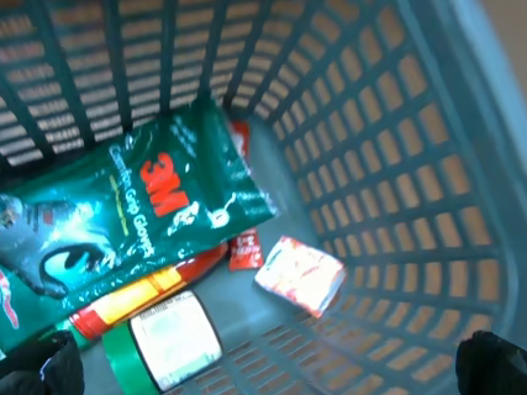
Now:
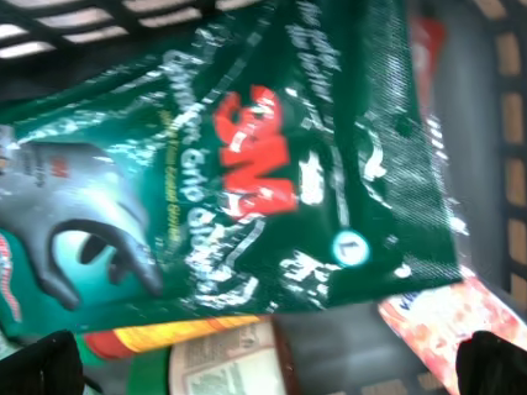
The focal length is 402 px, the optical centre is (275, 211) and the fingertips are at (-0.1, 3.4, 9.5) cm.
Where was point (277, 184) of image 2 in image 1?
[178, 194]
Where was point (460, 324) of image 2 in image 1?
[298, 267]
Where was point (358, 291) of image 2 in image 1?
[228, 233]
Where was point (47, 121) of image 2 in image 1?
[40, 192]
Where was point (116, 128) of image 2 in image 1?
[83, 190]
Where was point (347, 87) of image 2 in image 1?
[202, 147]
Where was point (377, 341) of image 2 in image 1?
[262, 305]
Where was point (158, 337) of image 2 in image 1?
[121, 306]
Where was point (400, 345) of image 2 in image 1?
[276, 302]
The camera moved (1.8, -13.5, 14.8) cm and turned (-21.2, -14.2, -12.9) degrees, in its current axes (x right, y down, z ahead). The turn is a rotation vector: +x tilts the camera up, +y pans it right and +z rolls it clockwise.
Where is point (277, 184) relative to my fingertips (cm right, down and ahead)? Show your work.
Same point in image 1: (178, 194)
Lens distortion: small
Corrected for the turn = (178, 194) rotated by (21.2, 14.2, 12.9) degrees = (300, 26)
Disparity in y = 26 - 184 = -158 px
Pixels from centre = 26 - 211 = -185 px
Depth = (focal length * move down - pixels from centre * move ahead) / disparity = (402 * (-13.5) - (-185) * 14.8) / (-158) = (-5427 - (-2738)) / (-158) = -2689 / (-158) = 17.0 cm
Right of the camera = (x - centre x) * depth / focal length = (277 - 275) * 17.0 / 402 = 0.1 cm
Down from the camera = (y - centre y) * depth / focal length = (184 - 211) * 17.0 / 402 = -1.1 cm
Offset = (right, down, depth) - fingertips = (0.1, -1.1, 17.0) - (-0.1, 3.4, 9.5) = (0.2, -4.5, 7.5) cm
Between the fingers? no
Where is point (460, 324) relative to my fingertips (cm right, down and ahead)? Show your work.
Same point in image 1: (298, 267)
Lens distortion: small
Corrected for the turn = (298, 267) rotated by (21.2, 14.2, 12.9) degrees = (406, 132)
Disparity in y = 132 - 324 = -192 px
Pixels from centre = 132 - 211 = -79 px
Depth = (focal length * move down - pixels from centre * move ahead) / disparity = (402 * (-13.5) - (-79) * 14.8) / (-192) = (-5427 - (-1169.2)) / (-192) = -4257.8 / (-192) = 22.2 cm
Right of the camera: about 10.4 cm
Down from the camera: about 6.3 cm
Offset = (right, down, depth) - fingertips = (10.4, 6.3, 22.2) - (-0.1, 3.4, 9.5) = (10.5, 2.9, 12.7) cm
Between the fingers? no
